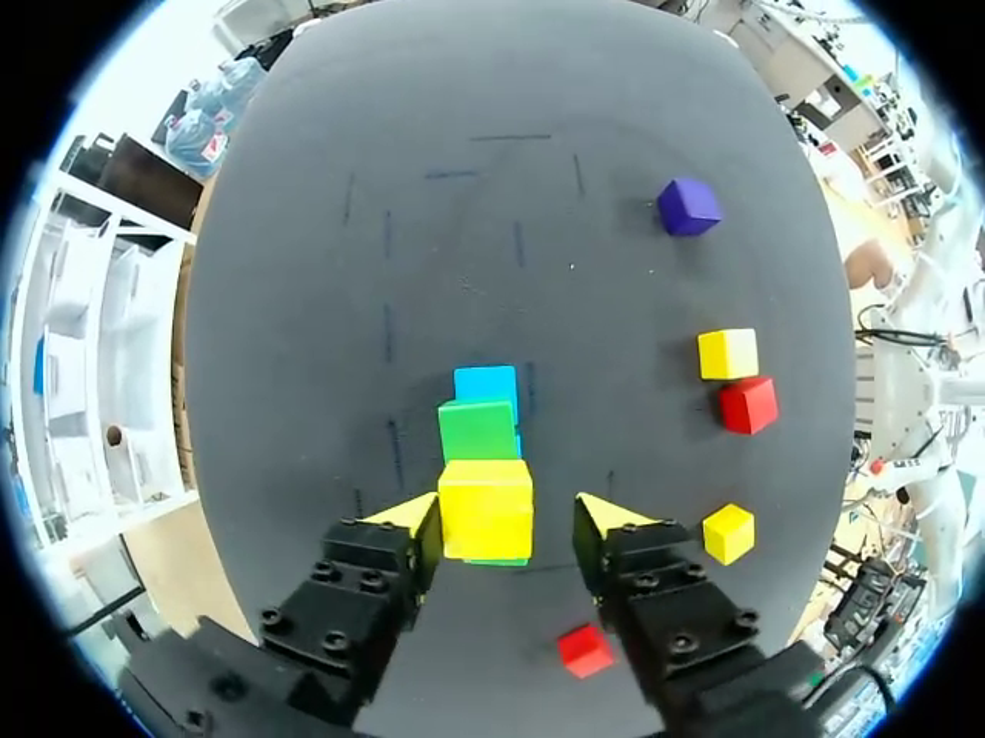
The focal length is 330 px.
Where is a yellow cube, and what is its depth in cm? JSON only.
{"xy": [730, 529], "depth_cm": 16.7}
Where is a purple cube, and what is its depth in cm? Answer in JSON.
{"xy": [688, 208], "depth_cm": 16.2}
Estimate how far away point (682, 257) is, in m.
0.19
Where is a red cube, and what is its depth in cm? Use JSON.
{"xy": [750, 408], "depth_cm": 16.3}
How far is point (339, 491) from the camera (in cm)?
18.6
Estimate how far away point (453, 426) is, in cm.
13.0
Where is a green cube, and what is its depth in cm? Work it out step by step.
Position in the image: (477, 429)
Edge pixels: (441, 430), (515, 428)
Apparent size = sqrt((515 - 441)^2 + (430 - 428)^2) = 74 px
Real size: about 3.0 cm
Distance from the camera = focal length * real size / apparent size = 330 * 3.0 / 74 = 13.4 cm
